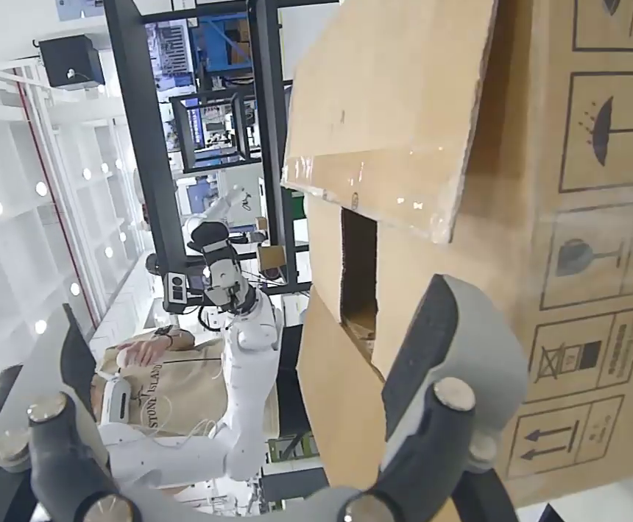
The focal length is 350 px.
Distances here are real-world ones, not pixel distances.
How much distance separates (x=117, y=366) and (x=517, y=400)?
3.962 ft

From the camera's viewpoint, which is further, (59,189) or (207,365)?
(59,189)

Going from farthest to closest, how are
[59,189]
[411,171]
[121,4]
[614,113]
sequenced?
[59,189] → [121,4] → [411,171] → [614,113]

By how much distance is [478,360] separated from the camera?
83 millimetres

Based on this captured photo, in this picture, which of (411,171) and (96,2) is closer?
(411,171)

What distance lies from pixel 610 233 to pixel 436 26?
0.281 ft

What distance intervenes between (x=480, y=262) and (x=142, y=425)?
1.083 m

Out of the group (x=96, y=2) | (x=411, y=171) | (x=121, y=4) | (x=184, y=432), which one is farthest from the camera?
(x=96, y=2)

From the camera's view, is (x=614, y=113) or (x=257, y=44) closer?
(x=614, y=113)

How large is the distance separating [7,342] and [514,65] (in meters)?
5.245

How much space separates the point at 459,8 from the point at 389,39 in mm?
47

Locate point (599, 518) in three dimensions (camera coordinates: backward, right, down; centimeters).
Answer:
(-28.4, 21.9, 19.9)

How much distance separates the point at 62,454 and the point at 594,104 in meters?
0.157

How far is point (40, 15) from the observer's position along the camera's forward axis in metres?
2.723

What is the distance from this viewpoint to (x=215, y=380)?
99.6 centimetres

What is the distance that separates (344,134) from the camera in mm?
212

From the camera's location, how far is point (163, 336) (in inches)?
41.91

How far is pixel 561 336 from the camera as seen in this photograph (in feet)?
0.421

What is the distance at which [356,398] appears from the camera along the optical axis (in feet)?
0.925

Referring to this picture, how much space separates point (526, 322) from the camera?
4.91 inches

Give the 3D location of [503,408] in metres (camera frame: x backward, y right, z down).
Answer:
(-0.082, 0.040, 0.033)

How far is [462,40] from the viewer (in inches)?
4.37

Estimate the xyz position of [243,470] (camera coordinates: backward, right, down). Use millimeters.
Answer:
(-657, -141, 410)
